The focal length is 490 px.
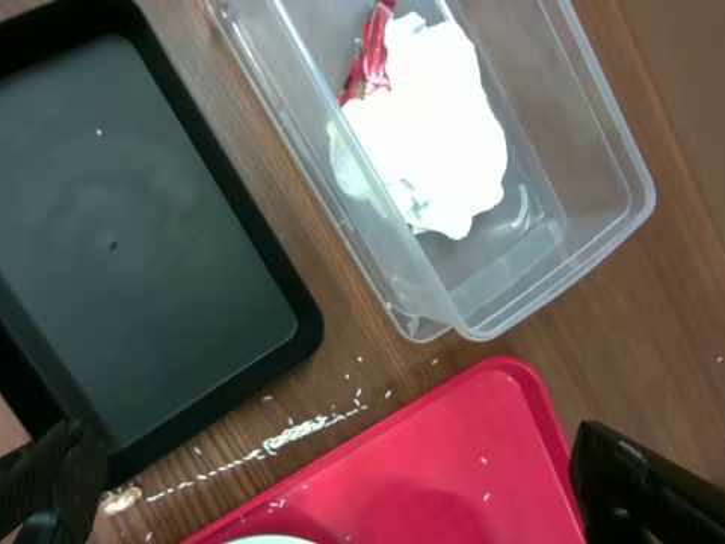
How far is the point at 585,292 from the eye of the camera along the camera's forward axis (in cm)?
46.5

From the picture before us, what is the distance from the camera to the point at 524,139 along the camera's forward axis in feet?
1.409

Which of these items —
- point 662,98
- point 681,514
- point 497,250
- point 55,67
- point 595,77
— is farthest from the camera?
point 662,98

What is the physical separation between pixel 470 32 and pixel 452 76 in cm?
6.2

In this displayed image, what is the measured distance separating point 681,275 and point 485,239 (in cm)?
23.5

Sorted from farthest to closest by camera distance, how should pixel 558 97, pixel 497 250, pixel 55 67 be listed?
pixel 497 250 → pixel 558 97 → pixel 55 67

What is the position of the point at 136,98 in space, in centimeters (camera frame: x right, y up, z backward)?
(-15.6, 12.0, -32.9)

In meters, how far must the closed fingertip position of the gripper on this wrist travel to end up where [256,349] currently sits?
0.271

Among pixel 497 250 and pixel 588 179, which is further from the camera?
pixel 497 250

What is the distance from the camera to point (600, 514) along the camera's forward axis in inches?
3.43

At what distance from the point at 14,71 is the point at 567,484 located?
21.09 inches

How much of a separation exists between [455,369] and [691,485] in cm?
35.1

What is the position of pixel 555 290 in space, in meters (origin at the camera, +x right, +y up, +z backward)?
(0.123, -0.012, -0.319)

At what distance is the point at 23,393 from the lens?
29.3 centimetres

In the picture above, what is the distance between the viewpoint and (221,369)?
1.138 ft

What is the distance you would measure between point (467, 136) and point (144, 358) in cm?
28.3

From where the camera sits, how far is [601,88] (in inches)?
13.47

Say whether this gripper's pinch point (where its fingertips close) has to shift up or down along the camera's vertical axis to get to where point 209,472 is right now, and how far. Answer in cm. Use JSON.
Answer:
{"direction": "down", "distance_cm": 11.0}

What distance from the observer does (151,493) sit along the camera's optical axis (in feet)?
1.088

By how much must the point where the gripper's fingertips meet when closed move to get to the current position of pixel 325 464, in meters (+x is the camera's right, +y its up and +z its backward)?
(-0.023, -0.113, -0.276)

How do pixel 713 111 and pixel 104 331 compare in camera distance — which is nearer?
pixel 104 331

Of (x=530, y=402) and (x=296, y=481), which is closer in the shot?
(x=296, y=481)

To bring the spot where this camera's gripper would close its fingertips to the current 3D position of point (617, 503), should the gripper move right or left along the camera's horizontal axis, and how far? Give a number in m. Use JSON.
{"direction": "right", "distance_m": 0.048}

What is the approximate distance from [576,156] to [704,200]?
22.5 cm

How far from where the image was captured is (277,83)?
358 millimetres

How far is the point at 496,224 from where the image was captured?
0.424 m

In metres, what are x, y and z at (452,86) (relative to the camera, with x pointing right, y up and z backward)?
(0.068, 0.141, -0.376)
